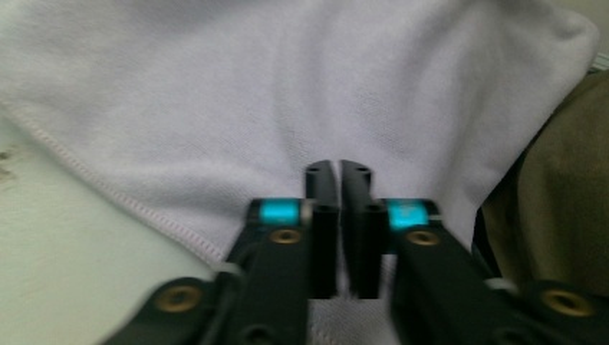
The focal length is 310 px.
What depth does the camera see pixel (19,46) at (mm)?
Pixel (19,46) appears at a camera distance of 150 mm.
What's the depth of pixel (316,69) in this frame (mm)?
The camera is separated from pixel (316,69) by 177 mm.
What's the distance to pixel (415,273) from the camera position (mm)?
The depth of pixel (415,273) is 62 mm.
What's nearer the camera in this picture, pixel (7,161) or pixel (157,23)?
Checking pixel (7,161) against pixel (157,23), the one with less depth is pixel (7,161).
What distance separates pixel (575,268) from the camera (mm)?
Pixel (575,268) appears at a camera distance of 182 mm.
